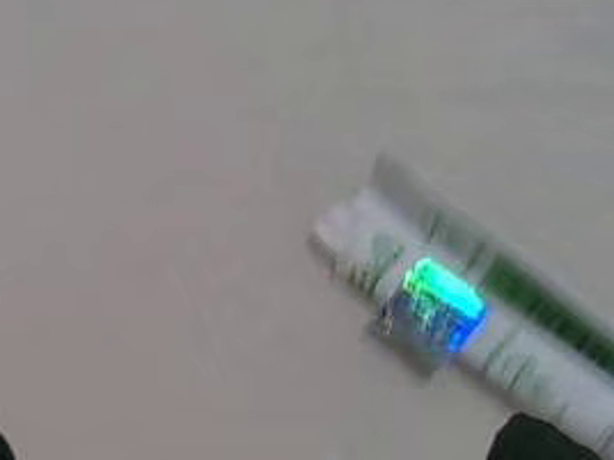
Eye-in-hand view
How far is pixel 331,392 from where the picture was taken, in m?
About 0.249 meters.
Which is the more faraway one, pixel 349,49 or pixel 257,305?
That would be pixel 349,49.
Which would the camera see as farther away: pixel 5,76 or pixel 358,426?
The farther one is pixel 5,76.
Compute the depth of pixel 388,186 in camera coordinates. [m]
0.296 meters or so.
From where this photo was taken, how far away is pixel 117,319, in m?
Looks like 0.259 meters.
